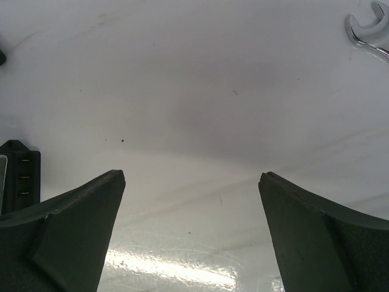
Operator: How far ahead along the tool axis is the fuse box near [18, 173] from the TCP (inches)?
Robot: 1.4
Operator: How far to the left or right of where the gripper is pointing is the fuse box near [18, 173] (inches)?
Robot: 6.1 to the left
